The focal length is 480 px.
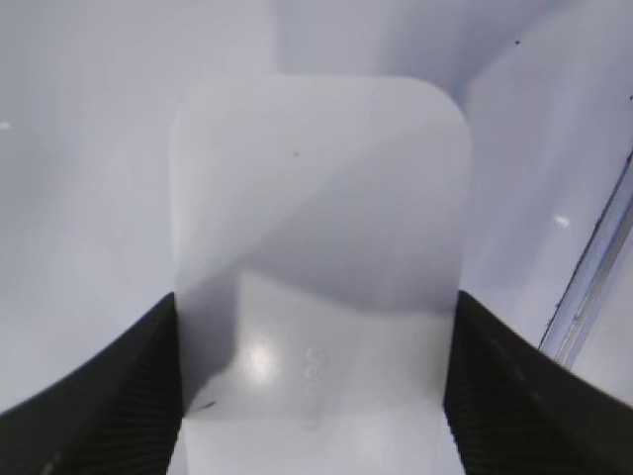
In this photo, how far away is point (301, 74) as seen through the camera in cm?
19.6

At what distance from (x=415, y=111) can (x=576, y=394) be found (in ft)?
0.189

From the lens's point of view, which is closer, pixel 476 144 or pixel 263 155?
pixel 263 155

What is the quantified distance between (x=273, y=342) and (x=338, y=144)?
0.151 ft

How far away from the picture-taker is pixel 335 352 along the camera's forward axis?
10.9 centimetres

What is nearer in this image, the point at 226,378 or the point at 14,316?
the point at 226,378

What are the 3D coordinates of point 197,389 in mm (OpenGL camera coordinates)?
(-28, -39, -111)

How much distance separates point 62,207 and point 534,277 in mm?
214

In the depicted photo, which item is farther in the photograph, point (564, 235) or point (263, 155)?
point (564, 235)

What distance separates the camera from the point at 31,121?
0.631 feet

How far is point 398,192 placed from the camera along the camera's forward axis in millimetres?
102

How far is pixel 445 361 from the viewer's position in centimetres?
11.0

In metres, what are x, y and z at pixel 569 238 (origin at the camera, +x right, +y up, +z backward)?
(0.117, -0.009, -0.228)

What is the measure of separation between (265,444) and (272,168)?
0.065m

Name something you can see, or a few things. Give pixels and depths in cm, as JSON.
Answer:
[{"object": "eraser", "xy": [316, 199], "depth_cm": 10.2}]

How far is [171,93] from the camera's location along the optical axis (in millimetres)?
194

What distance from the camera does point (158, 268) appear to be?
216mm

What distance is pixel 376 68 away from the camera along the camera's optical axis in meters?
0.198
